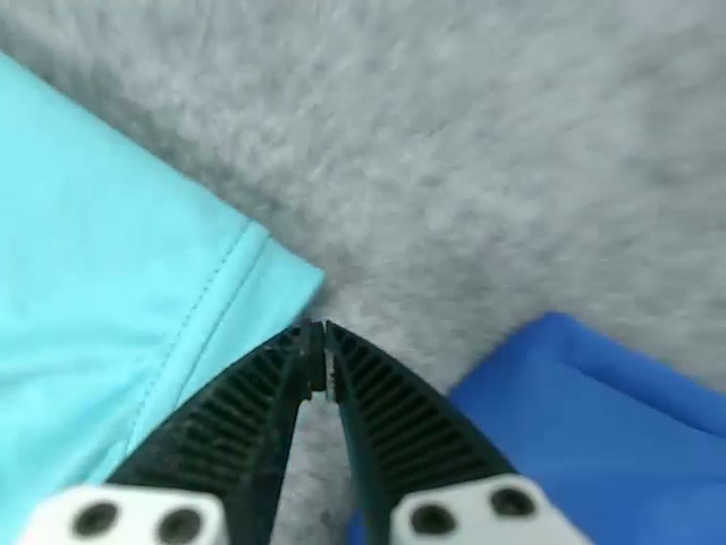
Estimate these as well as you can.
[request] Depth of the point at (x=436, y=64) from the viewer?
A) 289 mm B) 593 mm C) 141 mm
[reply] C
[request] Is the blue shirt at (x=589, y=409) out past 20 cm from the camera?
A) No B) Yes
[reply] A
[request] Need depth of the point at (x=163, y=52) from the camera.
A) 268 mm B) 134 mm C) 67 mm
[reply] B
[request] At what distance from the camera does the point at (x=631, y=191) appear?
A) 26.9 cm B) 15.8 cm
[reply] B
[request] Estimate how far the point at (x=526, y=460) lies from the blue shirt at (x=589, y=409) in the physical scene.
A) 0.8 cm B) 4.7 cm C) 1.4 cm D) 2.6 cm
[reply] D
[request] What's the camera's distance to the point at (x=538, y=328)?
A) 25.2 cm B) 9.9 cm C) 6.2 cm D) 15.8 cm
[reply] D
